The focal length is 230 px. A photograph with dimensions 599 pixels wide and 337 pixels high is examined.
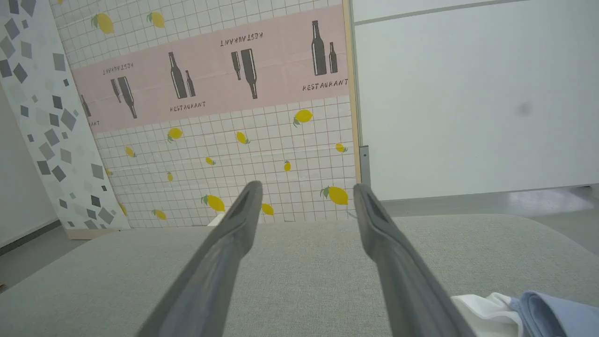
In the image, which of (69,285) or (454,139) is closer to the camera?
(69,285)

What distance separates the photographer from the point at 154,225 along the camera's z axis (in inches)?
49.12

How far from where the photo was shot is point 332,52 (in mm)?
849

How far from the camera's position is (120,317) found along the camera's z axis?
31.7cm

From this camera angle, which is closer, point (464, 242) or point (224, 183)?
point (464, 242)

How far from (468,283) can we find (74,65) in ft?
5.228

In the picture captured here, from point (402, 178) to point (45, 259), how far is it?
6.707ft

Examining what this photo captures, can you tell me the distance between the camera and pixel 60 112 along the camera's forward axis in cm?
111.4

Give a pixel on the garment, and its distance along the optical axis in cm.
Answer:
(537, 314), 19.9 cm

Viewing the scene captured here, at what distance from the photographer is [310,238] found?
1.453 ft

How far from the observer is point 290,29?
0.851 metres

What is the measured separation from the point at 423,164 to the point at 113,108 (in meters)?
1.460

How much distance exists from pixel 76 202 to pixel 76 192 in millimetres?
75

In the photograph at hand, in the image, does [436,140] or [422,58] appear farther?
[436,140]

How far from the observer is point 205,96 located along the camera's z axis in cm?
97.4

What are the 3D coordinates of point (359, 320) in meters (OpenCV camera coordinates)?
(0.069, 0.177, 0.266)

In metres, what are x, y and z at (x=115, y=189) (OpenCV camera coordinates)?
(-0.987, 0.116, 1.214)

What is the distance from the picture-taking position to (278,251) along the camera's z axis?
414 millimetres
